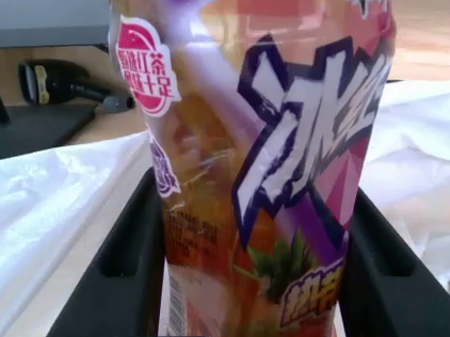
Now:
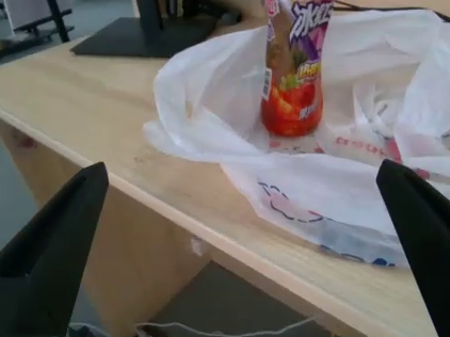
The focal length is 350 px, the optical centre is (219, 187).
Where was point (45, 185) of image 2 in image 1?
out of view
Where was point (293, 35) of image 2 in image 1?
[257, 194]
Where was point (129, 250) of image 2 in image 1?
out of view
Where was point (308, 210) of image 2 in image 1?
out of view
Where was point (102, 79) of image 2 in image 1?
out of view
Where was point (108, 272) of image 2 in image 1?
out of view
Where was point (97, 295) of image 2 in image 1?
out of view
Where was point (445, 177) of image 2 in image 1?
out of view
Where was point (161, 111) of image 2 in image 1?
out of view
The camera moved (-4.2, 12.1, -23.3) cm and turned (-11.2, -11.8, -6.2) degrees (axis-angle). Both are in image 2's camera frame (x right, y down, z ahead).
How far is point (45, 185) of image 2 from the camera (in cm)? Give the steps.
In image 1: out of view, so can't triangulate
Estimated depth ~ 75.6 cm
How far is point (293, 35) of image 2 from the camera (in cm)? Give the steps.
In image 1: (257, 194)
Lens distortion: small
With the camera's turn undone = (257, 194) rotated by (11.2, 11.8, 6.2) degrees = (337, 132)
Shift in y = 132 - 35 = 97 px
Pixels from centre = 132 - 187 = -55 px
Depth = (focal length * move down - pixels from centre * move ahead) / shift = (350 * 12.1 - (-55) * (-23.3)) / 97 = (4235 - 1281.5) / 97 = 2953.5 / 97 = 30.4 cm
